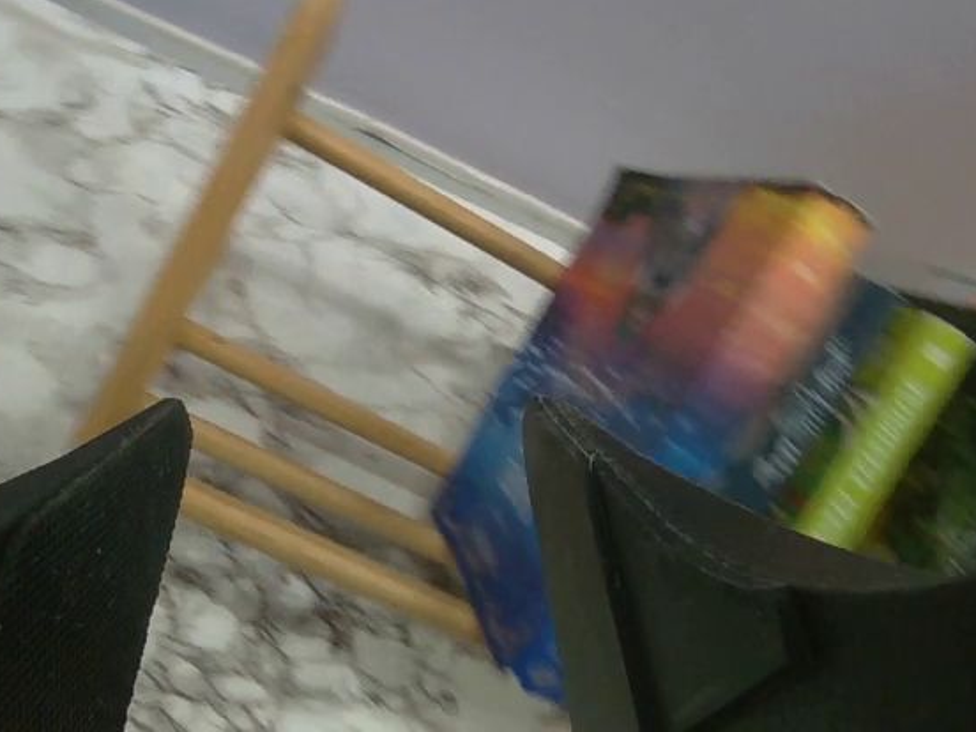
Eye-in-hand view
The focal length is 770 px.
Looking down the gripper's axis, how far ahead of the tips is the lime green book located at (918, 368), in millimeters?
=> In the pointing direction, the distance still to close between the jaws and the lime green book located at (918, 368) is 88 millimeters.
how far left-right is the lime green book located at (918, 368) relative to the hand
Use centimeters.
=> Relative to the jaws, the side-to-side position of the lime green book located at (918, 368) is 20.9 centimeters right.
